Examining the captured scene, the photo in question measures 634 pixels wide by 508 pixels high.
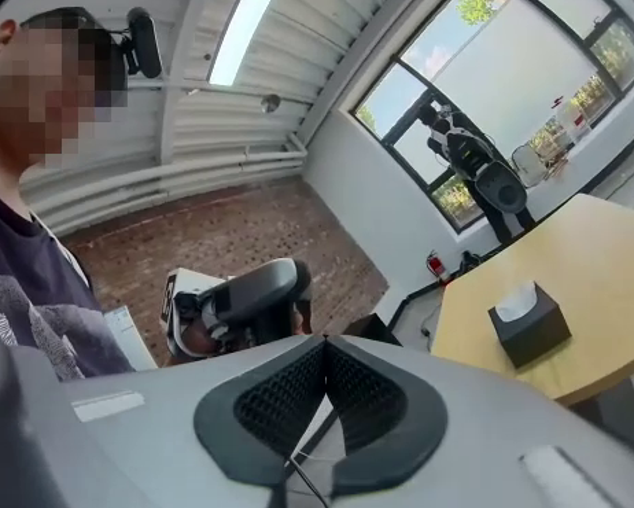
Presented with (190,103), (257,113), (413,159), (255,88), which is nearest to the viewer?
(190,103)

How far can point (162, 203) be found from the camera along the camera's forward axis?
1.717m

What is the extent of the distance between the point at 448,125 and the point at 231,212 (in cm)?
221.5

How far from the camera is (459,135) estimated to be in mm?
1233

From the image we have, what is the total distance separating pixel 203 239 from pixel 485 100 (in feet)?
10.501

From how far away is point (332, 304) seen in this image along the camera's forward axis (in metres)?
2.222

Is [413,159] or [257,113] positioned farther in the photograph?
[413,159]

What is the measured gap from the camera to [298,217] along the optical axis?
2583 millimetres

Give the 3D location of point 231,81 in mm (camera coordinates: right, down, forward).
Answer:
(-620, -1182, 1113)

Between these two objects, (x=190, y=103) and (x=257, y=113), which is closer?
(x=190, y=103)

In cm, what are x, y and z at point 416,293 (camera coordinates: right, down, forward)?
(135.9, 55.9, 268.5)

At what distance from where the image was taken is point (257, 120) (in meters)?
2.011

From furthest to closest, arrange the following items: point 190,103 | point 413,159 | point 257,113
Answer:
point 413,159 → point 257,113 → point 190,103

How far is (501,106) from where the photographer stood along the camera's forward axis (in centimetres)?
137.0

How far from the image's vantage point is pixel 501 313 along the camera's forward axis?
303mm

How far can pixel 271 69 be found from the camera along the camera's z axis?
1490mm

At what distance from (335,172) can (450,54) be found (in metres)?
2.053

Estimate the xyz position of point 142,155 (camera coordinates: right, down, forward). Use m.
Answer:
(-1.599, -0.838, 1.443)

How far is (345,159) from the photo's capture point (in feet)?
8.337

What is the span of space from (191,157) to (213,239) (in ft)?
3.028

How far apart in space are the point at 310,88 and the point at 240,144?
1075mm

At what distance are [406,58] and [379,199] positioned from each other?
5.956 ft

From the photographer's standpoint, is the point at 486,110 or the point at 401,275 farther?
the point at 401,275
